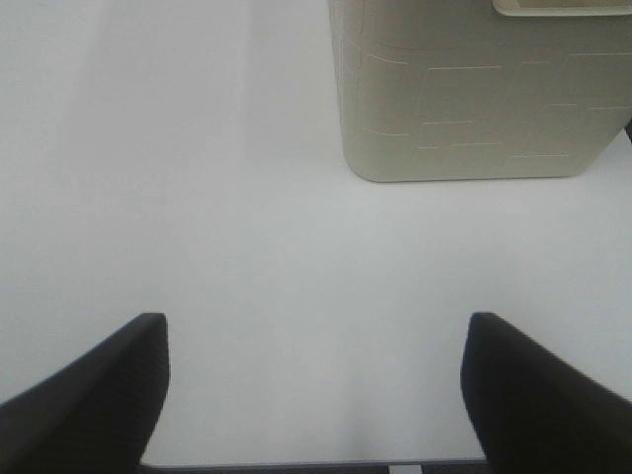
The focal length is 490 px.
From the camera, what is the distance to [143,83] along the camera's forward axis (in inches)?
18.62

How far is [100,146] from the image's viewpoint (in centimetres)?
42.9

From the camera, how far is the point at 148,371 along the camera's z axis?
4.13 inches

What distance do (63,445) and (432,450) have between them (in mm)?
279

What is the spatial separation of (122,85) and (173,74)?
4.8cm

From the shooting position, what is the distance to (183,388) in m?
0.32

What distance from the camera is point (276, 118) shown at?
0.46 m

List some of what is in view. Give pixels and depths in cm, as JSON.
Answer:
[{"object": "beige basket", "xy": [463, 88], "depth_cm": 32.0}]

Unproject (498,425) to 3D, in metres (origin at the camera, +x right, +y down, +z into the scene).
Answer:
(0.038, 0.042, 0.103)

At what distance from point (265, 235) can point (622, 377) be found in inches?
10.51

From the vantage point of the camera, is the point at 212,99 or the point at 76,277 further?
the point at 212,99

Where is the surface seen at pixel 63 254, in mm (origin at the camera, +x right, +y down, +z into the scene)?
(-188, 25, 371)

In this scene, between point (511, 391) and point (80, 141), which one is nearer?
point (511, 391)

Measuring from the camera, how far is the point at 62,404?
77 mm

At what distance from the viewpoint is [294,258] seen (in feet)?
1.23

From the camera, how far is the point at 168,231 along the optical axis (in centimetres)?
38.5

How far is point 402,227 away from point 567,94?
147 mm

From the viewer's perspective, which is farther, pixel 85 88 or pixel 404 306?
pixel 85 88
